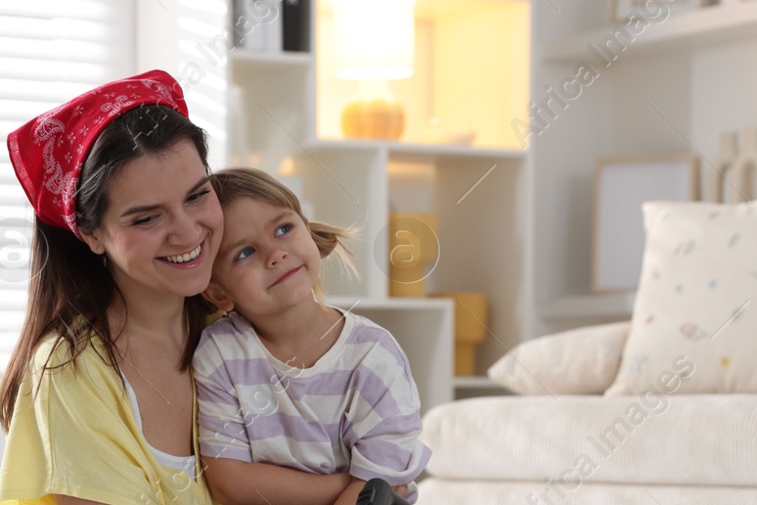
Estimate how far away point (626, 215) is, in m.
3.770
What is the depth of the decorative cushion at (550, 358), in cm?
297.1
